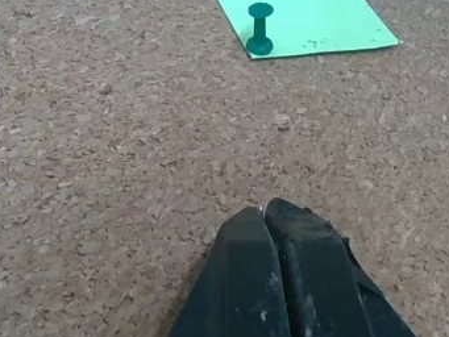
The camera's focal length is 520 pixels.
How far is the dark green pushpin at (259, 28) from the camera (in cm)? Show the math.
Real span ~ 1.4 cm
Edges: (259, 3), (259, 55)
Span in pixels = 55 - 3 = 52 px
Distance = focal length * real span / span in pixels = 520 * 1.4 / 52 = 14.0 cm
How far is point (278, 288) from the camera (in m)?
0.07
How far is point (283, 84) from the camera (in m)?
0.14
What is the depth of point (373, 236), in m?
0.11
